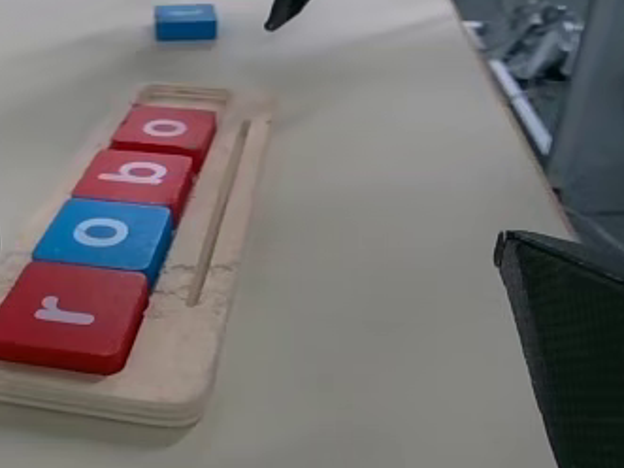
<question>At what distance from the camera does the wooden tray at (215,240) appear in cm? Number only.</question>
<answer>19.5</answer>
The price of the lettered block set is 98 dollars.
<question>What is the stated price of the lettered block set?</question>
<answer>The stated price of the lettered block set is 98 dollars.</answer>
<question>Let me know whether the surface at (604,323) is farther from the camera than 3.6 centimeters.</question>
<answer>Yep</answer>
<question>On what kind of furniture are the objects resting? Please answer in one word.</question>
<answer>Table</answer>
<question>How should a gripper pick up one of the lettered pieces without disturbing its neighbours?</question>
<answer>Grip opposite free edges and lift straight up.</answer>
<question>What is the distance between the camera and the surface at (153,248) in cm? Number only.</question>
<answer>18.0</answer>
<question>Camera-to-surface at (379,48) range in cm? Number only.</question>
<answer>35.1</answer>
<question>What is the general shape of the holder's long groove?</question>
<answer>Long, narrow and straight.</answer>
